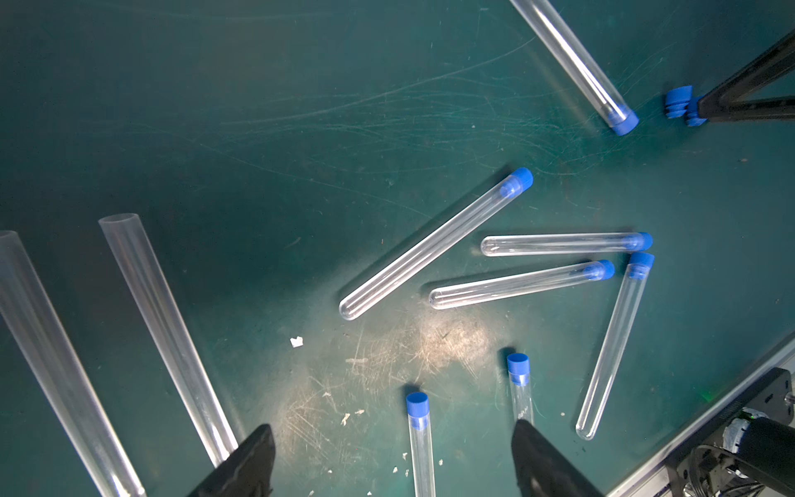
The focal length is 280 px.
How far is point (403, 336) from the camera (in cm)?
19.3
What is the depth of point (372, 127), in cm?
17.4
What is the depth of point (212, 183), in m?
0.153
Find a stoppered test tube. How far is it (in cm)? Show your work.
Position in the image: (642, 261)
Opposite edges: (582, 438), (644, 252)
Span in the image = √((644 − 582)² + (438 − 252)²) = 196 px
Actual span ≈ 16.3 cm
Distance = focal length × actual span / span in the image = 280 × 16.3 / 196 = 23.3 cm
